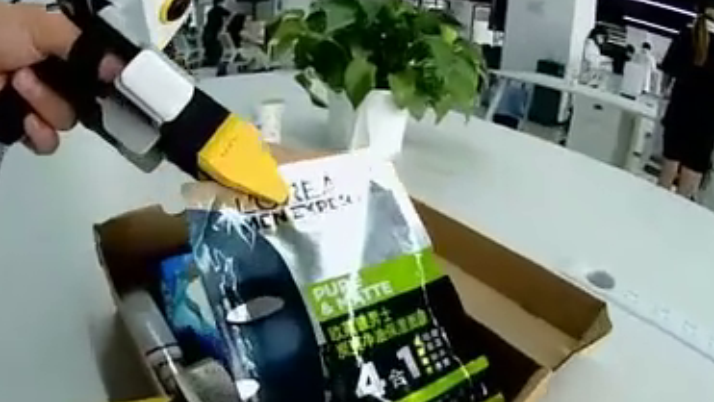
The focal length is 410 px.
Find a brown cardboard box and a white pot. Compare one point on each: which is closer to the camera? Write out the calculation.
Brown cardboard box: pixel (535, 318), depth ≈ 31.2 cm
White pot: pixel (374, 125), depth ≈ 68.1 cm
Depths: 31.2 < 68.1
Closer: brown cardboard box
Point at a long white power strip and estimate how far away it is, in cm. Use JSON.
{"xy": [591, 279], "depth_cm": 39.4}
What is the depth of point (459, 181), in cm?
64.6
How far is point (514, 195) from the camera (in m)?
0.605
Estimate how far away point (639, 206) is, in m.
0.600
